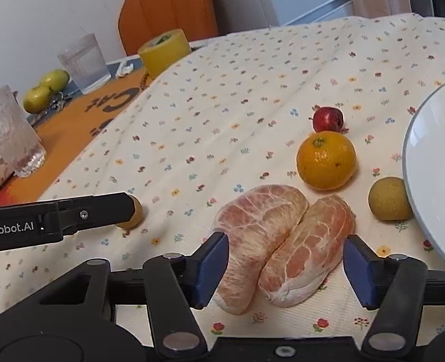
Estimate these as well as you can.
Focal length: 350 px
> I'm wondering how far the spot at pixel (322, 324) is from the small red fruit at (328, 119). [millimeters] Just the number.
153
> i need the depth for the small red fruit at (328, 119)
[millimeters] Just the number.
251
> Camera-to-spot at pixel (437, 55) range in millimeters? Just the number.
276
